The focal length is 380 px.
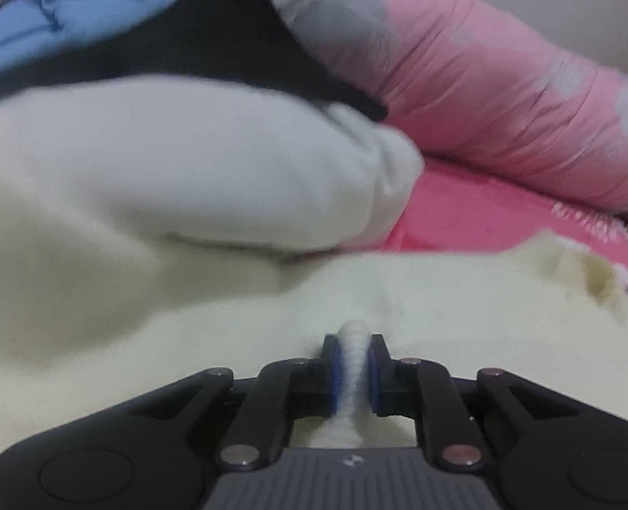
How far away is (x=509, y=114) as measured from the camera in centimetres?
34.1

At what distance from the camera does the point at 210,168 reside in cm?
12.9

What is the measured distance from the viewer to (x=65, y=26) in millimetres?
110

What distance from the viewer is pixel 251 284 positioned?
0.582 ft

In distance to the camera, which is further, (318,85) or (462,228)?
(462,228)

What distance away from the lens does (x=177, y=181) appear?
0.12 meters

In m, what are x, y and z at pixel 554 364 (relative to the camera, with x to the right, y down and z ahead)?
(0.136, 0.064, 0.178)

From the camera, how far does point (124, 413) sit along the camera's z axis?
71mm

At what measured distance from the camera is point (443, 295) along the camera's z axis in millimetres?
202

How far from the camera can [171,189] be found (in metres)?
0.12

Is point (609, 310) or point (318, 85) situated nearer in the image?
point (318, 85)

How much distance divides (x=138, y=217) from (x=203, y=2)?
0.542 ft

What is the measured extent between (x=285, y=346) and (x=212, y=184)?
7.4 centimetres

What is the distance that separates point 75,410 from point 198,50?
0.16m

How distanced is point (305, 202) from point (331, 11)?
226 mm

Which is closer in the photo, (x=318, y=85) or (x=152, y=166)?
(x=152, y=166)

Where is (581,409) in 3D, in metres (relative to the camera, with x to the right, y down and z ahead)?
(0.059, 0.035, 0.064)

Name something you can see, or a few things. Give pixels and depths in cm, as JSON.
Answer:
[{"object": "cream garment", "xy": [449, 315], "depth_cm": 19.2}, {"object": "rolled pink quilt", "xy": [525, 83], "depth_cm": 32.5}, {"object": "black cloth", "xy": [187, 47], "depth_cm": 15.1}, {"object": "pink bed sheet", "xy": [474, 209], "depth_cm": 33.2}]
